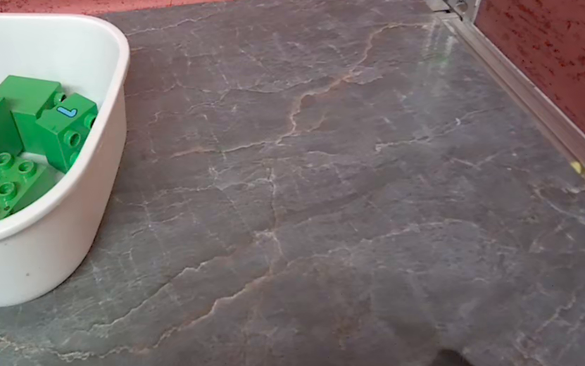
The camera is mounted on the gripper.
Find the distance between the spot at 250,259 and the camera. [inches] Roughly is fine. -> Roughly 10 in from the viewpoint.
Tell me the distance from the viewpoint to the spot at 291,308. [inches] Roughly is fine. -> Somewhere near 9 in.
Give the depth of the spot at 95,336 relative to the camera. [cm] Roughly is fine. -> That's 21 cm.
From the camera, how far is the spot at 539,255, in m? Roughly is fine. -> That's 0.26 m.
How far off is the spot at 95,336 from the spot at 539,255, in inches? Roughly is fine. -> I'd say 8 in.
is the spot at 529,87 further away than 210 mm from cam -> yes
